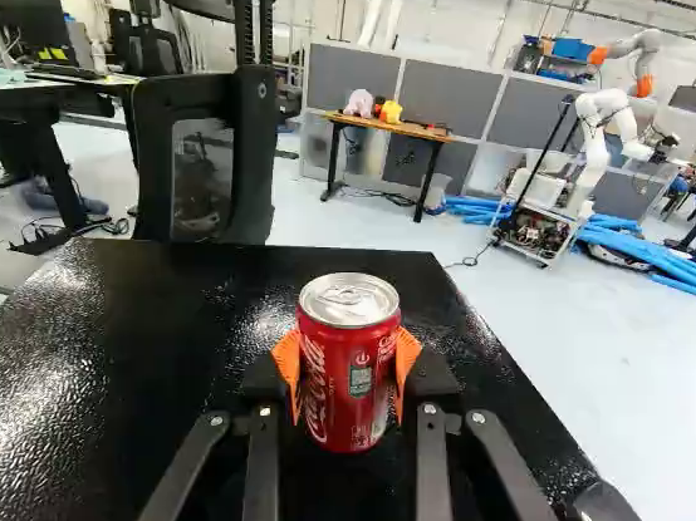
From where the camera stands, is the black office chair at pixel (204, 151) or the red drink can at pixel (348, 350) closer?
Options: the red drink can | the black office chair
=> the red drink can
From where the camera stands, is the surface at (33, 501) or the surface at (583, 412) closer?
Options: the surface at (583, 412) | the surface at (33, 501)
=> the surface at (33, 501)
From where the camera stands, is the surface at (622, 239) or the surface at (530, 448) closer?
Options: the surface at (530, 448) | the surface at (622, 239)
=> the surface at (530, 448)
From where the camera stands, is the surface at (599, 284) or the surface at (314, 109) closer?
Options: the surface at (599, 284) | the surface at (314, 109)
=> the surface at (599, 284)
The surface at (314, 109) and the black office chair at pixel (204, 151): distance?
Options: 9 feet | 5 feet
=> 9 feet
